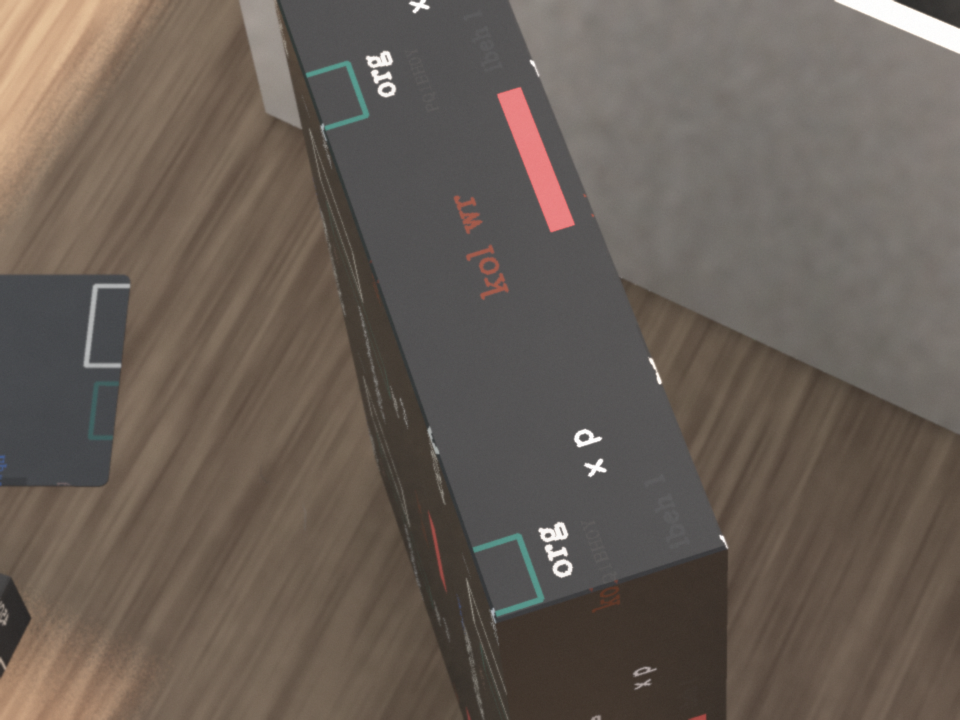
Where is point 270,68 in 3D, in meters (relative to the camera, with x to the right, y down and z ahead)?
(-0.076, -0.106, 1.082)

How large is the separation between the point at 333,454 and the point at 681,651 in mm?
317

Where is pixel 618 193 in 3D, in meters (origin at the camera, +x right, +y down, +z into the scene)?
(0.047, -0.057, 1.019)

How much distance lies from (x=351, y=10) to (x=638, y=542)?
0.567ft

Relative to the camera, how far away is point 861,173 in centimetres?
92.4

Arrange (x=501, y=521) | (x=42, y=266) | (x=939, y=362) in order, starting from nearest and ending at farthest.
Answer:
(x=501, y=521) → (x=939, y=362) → (x=42, y=266)

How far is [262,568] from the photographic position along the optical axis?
1026 mm

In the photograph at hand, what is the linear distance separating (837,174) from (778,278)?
0.270ft

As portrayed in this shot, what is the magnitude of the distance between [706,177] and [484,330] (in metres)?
0.258

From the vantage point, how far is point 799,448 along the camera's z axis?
1034mm

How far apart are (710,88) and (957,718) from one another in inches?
8.92

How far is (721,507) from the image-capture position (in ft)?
3.364

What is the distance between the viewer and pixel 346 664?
1.007m

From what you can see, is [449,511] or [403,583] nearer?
[449,511]

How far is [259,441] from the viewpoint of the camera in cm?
105.0

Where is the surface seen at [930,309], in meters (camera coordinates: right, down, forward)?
(0.147, -0.016, 0.970)

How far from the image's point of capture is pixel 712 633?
0.745 metres

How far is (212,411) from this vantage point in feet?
3.469

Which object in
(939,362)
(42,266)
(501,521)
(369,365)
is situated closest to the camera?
(501,521)

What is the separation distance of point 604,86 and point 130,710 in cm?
26.4

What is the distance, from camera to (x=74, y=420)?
1058mm

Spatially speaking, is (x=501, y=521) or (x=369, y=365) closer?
(x=501, y=521)

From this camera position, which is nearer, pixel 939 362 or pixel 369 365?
pixel 369 365
